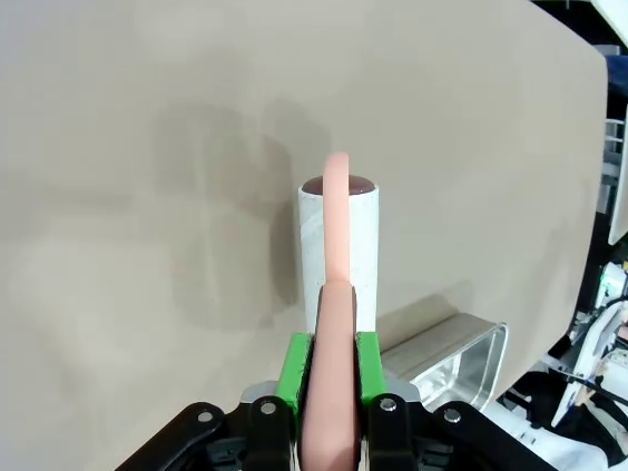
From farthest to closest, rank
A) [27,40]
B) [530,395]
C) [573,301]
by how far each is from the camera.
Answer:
1. [530,395]
2. [573,301]
3. [27,40]

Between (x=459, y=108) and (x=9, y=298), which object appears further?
(x=459, y=108)

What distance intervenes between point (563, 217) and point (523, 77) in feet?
0.927

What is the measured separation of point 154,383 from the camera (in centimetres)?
23.1

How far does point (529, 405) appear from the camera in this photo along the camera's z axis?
2.063 meters

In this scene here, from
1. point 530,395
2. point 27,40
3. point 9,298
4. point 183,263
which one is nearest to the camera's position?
point 27,40

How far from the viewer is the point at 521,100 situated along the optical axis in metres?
0.401

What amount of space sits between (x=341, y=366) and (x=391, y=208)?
20.5 cm

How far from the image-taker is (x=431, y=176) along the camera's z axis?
33.6 centimetres

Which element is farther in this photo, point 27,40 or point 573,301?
point 573,301

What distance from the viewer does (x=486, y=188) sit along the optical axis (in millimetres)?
393

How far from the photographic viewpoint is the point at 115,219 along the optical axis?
197 mm

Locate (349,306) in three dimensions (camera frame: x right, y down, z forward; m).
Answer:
(0.014, 0.029, 0.163)

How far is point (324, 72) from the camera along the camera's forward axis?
0.815 ft

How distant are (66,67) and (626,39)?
1.127m

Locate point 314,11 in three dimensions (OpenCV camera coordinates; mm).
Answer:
(-1, -142, 231)

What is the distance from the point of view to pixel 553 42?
0.428 metres

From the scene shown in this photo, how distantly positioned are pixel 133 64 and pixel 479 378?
45.9 cm

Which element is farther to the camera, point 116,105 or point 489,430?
point 116,105

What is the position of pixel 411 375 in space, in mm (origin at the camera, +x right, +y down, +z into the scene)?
(79, 114, 311)

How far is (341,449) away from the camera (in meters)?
0.101

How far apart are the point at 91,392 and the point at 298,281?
0.157 metres

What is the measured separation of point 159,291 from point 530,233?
0.468 meters
